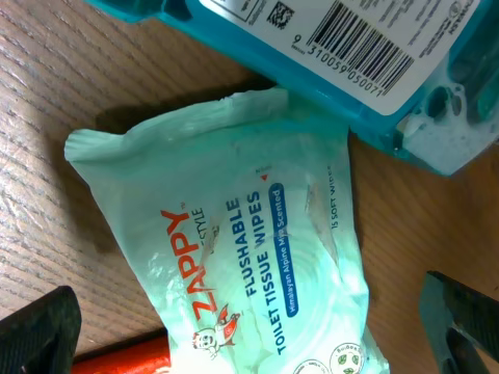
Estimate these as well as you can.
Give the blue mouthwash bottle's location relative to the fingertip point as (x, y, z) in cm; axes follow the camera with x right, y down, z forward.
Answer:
(4.5, -6.2, -1.6)
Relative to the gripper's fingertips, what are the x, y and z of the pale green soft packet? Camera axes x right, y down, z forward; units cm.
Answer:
(-0.5, -3.4, -0.6)
